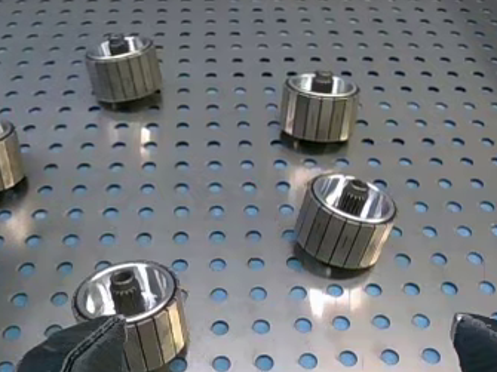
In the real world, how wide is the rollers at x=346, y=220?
~3.4 centimeters
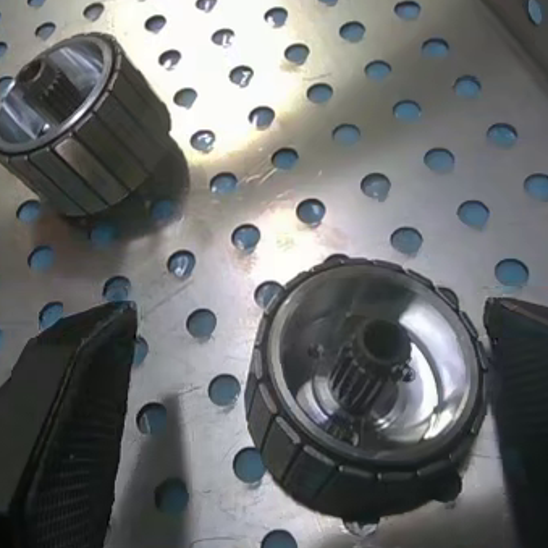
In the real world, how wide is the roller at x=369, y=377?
~3.6 centimeters
